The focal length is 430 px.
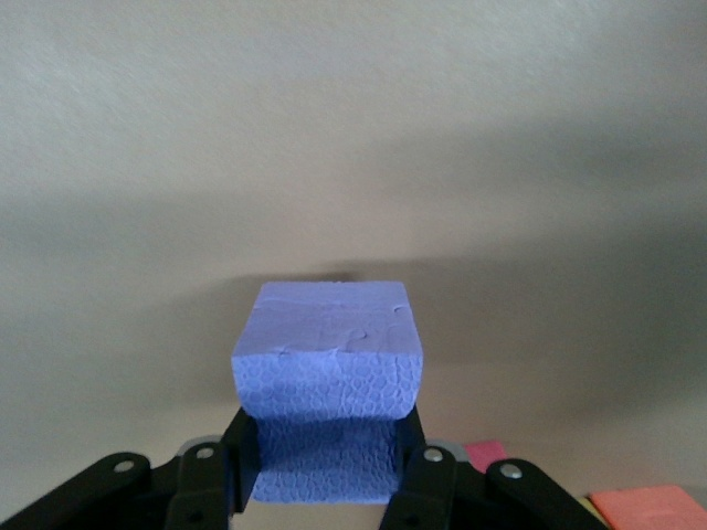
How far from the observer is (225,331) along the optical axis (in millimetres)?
233

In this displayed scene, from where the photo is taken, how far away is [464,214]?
0.725 ft

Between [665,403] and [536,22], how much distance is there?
0.800 feet

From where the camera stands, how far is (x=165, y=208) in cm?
20.9

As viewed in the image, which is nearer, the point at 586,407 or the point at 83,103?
the point at 83,103

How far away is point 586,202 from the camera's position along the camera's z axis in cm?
22.4

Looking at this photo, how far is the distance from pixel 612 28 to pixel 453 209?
109 mm

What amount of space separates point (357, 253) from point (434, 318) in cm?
5.8

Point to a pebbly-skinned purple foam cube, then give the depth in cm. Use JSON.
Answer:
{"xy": [328, 364], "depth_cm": 12.9}

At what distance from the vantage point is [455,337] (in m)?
0.244

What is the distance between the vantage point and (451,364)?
0.821 feet

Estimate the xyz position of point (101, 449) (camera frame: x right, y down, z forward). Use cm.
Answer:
(-15.3, 10.8, 25.4)

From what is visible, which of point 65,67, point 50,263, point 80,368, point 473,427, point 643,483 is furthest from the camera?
point 643,483

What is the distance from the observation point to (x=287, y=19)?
18.6 cm

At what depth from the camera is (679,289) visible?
9.67 inches

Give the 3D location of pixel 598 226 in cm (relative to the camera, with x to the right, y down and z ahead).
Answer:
(13.0, -2.3, 22.9)

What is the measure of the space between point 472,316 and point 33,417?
0.257m

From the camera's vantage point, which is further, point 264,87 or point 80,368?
point 80,368
